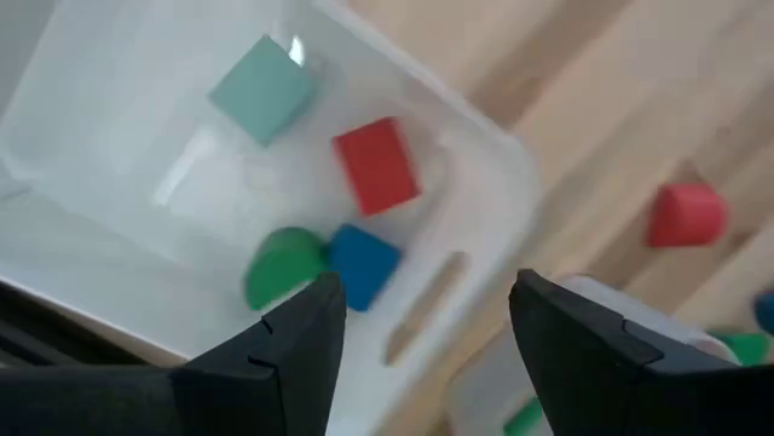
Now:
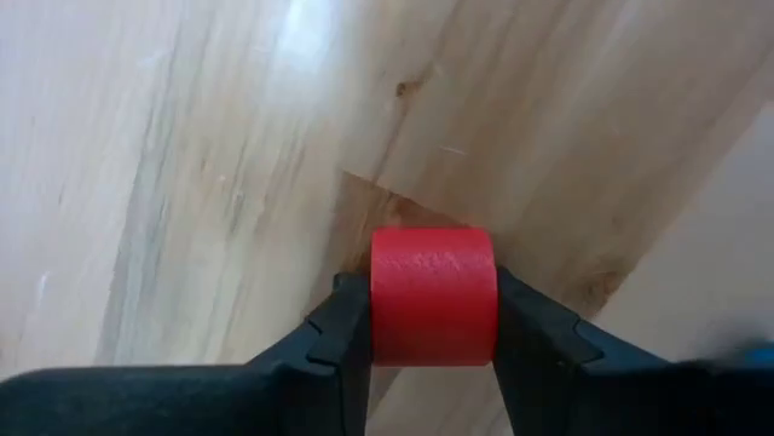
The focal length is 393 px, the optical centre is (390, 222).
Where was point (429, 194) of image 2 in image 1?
[719, 182]
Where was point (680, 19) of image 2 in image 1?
out of view
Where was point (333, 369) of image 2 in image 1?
on the gripper
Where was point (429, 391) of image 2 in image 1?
[671, 280]
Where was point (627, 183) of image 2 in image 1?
out of view
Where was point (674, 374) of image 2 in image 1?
on the gripper
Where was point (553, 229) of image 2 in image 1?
[750, 212]
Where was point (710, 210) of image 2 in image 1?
out of view
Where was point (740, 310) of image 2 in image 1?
out of view
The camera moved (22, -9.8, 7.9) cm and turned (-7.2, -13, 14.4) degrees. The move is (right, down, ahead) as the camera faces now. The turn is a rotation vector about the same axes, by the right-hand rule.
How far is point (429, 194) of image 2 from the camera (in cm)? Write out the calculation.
In image 1: (719, 182)
Lens distortion: small
Without the rotation = (719, 182) rotated by (7.2, 13, -14.4) degrees = (893, -8)
Shift in x = 893 - 429 = 464 px
Pixels from centre = 893 - 390 = 503 px
Depth = (focal length * move right - pixels from centre * move ahead) / shift = (393 * 22 - 503 * 7.9) / 464 = (8646 - 3973.7) / 464 = 4672.3 / 464 = 10.1 cm
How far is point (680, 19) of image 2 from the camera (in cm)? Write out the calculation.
In image 1: out of view, so can't triangulate
Estimated depth ≈ 8.5 cm
